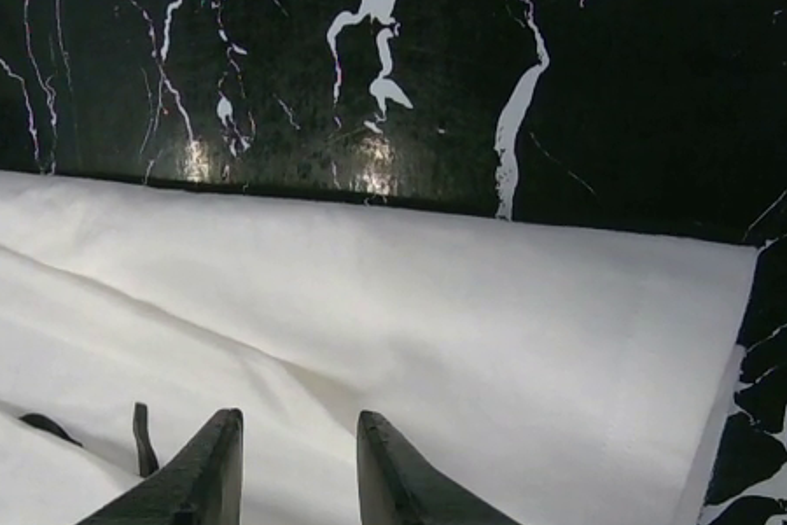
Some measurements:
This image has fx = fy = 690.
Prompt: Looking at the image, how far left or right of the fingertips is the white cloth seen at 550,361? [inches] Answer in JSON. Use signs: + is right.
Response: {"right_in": 2.9}

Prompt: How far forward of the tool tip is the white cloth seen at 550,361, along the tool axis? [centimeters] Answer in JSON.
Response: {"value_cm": 4.0}

